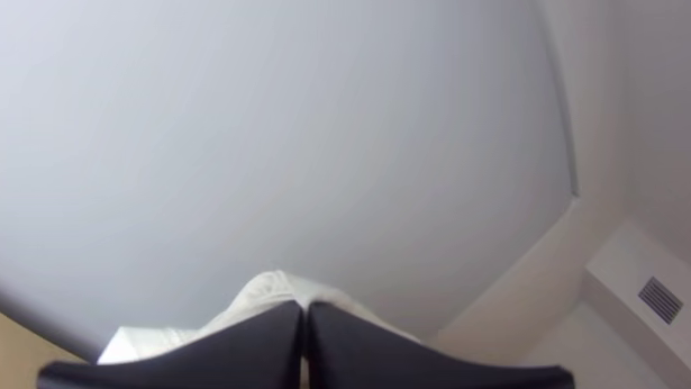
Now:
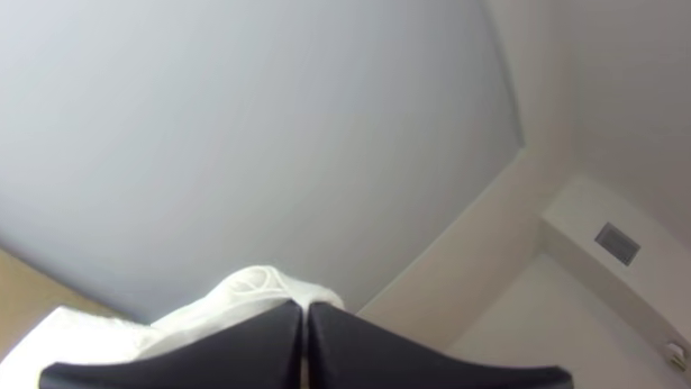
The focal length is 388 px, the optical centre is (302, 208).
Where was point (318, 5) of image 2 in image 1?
[371, 40]
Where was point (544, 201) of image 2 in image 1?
[590, 252]
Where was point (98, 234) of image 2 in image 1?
[108, 289]
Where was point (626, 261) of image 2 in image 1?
[668, 319]
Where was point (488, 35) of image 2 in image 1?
[553, 78]
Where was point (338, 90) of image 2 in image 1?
[389, 141]
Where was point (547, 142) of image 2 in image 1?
[601, 191]
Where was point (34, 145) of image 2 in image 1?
[35, 192]
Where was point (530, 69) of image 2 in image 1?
[592, 115]
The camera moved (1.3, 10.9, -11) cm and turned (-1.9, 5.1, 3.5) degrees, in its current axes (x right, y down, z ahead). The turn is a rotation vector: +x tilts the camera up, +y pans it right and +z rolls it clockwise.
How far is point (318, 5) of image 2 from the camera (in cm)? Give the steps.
Same point in image 1: (371, 40)
Lens distortion: too large to triangulate
Depth ≈ 76.0 cm
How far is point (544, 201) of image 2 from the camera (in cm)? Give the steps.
Same point in image 1: (590, 252)
Lens distortion: too large to triangulate
Depth ≈ 168.0 cm
